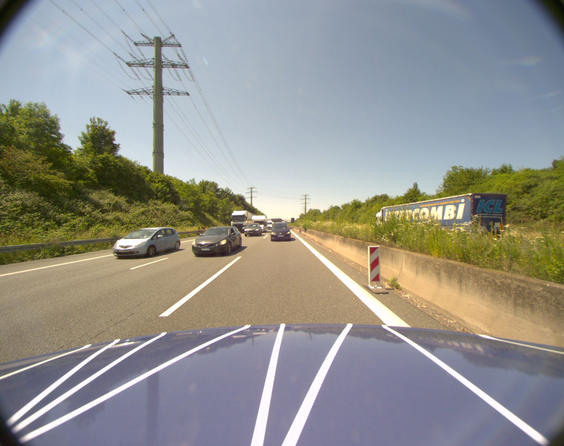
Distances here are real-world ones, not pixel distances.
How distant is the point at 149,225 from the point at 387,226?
26.9m

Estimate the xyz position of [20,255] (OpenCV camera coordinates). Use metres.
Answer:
(-13.21, 1.50, 9.95)

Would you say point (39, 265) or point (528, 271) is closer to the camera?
point (528, 271)

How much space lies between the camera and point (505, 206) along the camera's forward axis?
42.6 ft

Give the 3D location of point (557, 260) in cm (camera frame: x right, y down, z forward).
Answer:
(338, 43, 244)

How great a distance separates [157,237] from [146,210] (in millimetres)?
18893

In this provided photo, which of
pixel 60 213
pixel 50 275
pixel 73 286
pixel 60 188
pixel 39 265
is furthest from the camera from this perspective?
pixel 60 188

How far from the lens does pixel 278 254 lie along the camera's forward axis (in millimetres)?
10668

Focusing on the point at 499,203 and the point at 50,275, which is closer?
the point at 50,275

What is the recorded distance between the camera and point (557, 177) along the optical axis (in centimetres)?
1991

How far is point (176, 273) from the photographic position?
695 cm

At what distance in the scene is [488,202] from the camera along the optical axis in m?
14.0

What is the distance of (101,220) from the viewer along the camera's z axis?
18205 millimetres

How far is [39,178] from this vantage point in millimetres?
15480

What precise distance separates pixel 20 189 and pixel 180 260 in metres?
15.8

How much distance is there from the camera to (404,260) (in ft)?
14.3

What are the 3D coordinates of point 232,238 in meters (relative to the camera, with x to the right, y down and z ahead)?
(-2.80, 0.73, 11.05)

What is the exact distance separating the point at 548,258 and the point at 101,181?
36.0 meters

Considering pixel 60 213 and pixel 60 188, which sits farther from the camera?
pixel 60 188

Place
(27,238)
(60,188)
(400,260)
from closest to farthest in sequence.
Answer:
(400,260)
(27,238)
(60,188)

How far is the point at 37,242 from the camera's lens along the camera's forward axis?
10879 mm

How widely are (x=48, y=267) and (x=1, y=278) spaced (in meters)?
1.81

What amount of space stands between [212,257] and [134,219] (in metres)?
18.8
